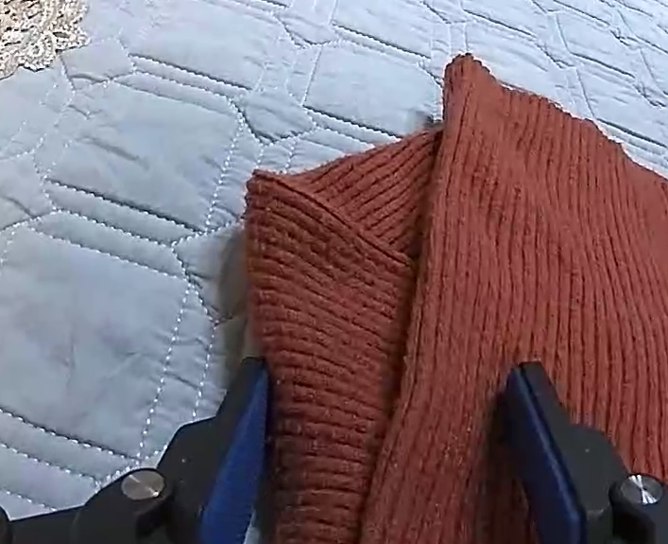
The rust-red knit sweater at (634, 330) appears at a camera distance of 144 millimetres.
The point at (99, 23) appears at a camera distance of 183 millimetres.
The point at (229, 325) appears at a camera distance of 133 millimetres.
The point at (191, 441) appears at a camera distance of 92 millimetres.
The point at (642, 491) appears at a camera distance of 73 millimetres.
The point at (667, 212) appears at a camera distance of 196 millimetres.
